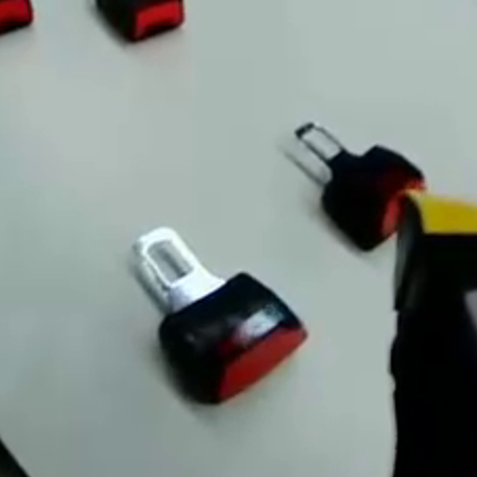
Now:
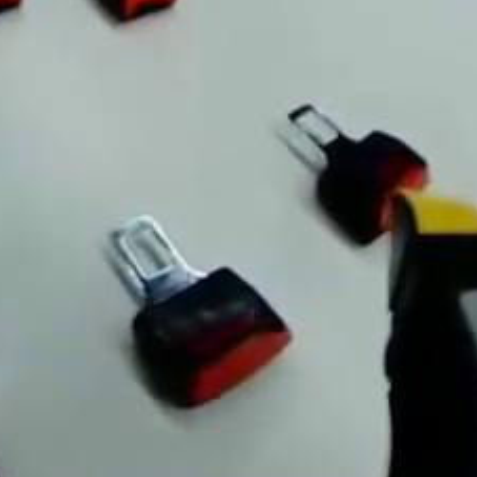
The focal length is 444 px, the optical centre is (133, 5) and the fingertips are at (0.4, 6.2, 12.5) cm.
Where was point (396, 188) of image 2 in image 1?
[400, 192]
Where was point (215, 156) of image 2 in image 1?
[225, 171]
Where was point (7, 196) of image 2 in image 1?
[26, 210]
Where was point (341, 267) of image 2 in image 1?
[346, 272]
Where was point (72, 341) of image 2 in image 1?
[96, 346]
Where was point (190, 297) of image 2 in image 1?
[212, 301]
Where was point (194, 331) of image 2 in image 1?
[218, 333]
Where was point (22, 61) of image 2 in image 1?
[34, 81]
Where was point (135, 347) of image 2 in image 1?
[160, 349]
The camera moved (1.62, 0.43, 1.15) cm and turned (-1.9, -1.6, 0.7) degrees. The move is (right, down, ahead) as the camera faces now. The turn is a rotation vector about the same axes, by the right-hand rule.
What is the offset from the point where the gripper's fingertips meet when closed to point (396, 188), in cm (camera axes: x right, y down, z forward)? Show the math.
Match in image 1: (400, 192)
Lens distortion: too large to triangulate
Depth ≈ 17.0 cm
Right of the camera ≈ 12.4 cm
Down from the camera ≈ 8.6 cm
From the fingertips = (right, down, depth) - fingertips = (12.4, 8.6, 17.0) - (0.4, 6.2, 12.5) = (12.0, 2.4, 4.5) cm
Is that point where the fingertips would close? no
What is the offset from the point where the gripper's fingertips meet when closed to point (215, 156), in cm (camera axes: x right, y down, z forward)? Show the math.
Match in image 1: (225, 171)
Lens distortion: too large to triangulate
Depth ≈ 22.9 cm
Right of the camera ≈ 4.4 cm
Down from the camera ≈ 8.2 cm
From the fingertips = (right, down, depth) - fingertips = (4.4, 8.2, 22.9) - (0.4, 6.2, 12.5) = (4.0, 2.0, 10.4) cm
Is that point where the fingertips would close? no
